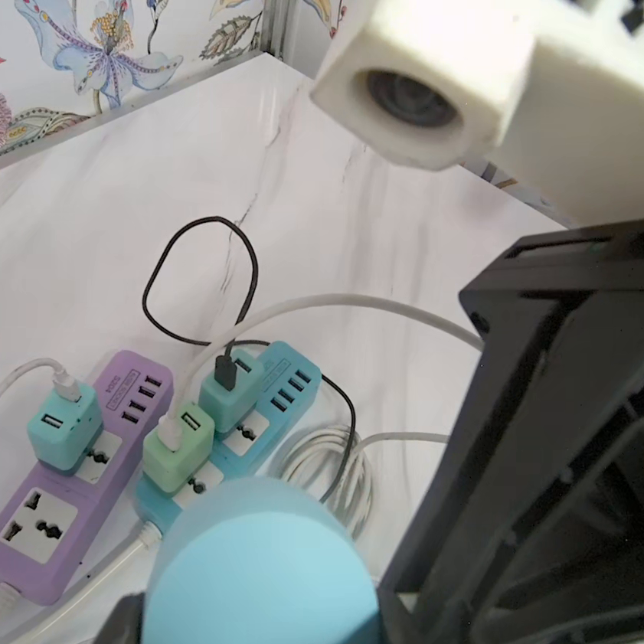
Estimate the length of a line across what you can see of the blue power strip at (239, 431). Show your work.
True span ≈ 15.9 cm
Edge pixels: (151, 521), (309, 360)
Apparent span = √((309 - 151)² + (521 - 360)²) = 226 px
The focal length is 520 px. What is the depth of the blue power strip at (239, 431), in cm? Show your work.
Distance = focal length · true span / apparent span = 520 · 15.9 / 226 = 36.6 cm
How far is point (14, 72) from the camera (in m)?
0.540
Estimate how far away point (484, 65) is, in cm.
7.1
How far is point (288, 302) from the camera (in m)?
0.460
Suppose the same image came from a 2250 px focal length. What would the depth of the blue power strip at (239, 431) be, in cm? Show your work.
Distance = focal length · true span / apparent span = 2250 · 15.9 / 226 = 158.3 cm
